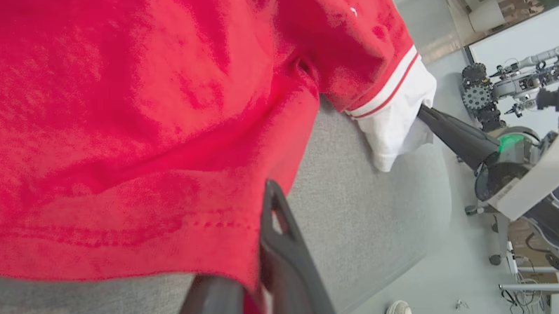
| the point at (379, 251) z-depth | 32 cm |
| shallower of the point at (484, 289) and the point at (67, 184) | the point at (67, 184) |
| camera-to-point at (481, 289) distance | 191 cm |
